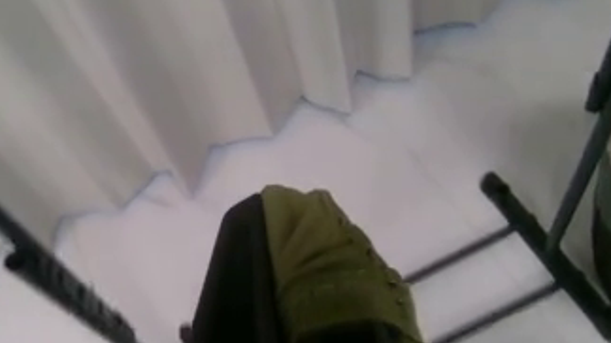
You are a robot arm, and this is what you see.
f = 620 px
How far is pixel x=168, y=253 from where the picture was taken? Pixel x=168, y=253 sits about 1.41 m away.
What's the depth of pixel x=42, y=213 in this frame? That's 1.40 m.
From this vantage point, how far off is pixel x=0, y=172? Maybe 1.26 m.
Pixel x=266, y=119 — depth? 1.51 m, roughly.
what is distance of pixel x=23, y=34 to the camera Somewhere near 1.07 m.
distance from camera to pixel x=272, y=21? 1.36 m or so.
